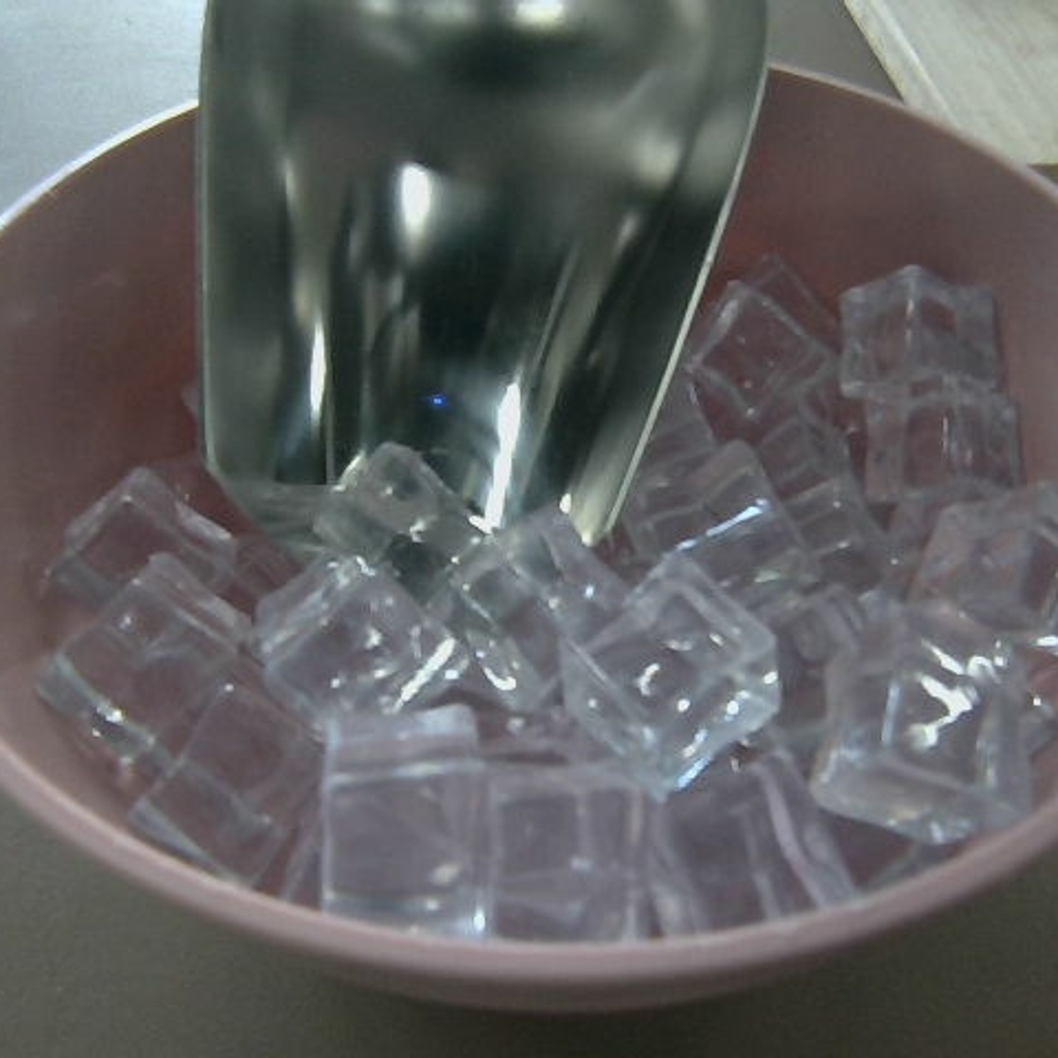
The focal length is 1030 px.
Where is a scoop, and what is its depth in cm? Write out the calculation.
Pixel: (463, 199)
Edge pixels: (201, 270), (706, 270)
Apparent span = 706 - 201 = 505 px
Actual span ≈ 9.1 cm
Distance = focal length * actual span / apparent span = 1030 * 9.1 / 505 = 18.6 cm
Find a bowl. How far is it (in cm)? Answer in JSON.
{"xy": [42, 369], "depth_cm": 19.1}
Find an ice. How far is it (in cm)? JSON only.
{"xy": [1021, 560], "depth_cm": 16.3}
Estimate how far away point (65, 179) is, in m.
0.188
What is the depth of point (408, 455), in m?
0.197
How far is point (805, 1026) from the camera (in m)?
0.193
